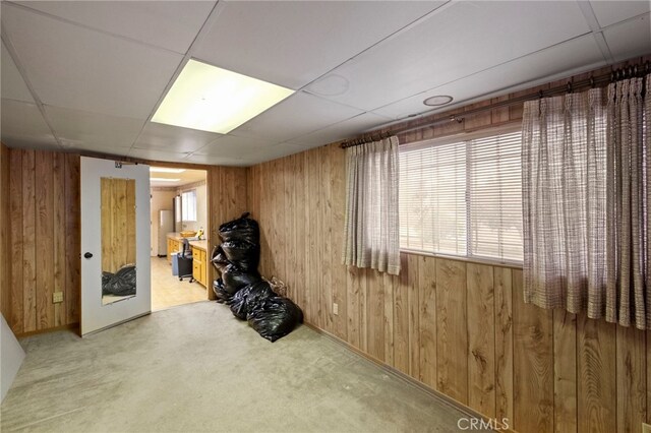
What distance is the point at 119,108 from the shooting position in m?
1.97

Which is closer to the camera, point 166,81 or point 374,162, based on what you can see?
point 166,81

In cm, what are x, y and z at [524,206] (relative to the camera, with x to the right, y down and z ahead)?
(118, -6, 172)

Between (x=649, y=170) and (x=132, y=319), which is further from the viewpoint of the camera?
(x=132, y=319)

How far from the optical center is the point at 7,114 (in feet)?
6.75

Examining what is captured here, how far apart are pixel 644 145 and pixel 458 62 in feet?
3.07

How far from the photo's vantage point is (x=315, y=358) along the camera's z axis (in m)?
2.84

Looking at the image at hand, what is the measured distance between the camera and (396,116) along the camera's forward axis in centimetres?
228

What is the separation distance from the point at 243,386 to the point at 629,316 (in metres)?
2.51

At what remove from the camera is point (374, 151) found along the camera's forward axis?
8.46ft

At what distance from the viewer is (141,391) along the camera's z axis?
232 centimetres

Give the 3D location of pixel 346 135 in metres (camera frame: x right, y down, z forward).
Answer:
(0.20, -0.79, 2.82)

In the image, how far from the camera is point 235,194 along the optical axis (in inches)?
193

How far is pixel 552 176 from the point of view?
1.62 metres

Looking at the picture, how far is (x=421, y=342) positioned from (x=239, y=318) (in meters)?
2.41

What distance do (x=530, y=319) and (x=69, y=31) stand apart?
8.93ft

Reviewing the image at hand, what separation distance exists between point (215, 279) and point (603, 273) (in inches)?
184

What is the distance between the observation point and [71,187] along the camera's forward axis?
3604 mm

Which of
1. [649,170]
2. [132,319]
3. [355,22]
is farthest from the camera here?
[132,319]

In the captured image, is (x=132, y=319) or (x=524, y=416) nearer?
(x=524, y=416)

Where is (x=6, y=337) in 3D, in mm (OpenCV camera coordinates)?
(-2903, 1107, 2645)

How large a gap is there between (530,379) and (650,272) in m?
0.91

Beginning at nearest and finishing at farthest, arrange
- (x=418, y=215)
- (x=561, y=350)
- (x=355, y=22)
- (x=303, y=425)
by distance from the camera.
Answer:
(x=355, y=22), (x=561, y=350), (x=303, y=425), (x=418, y=215)
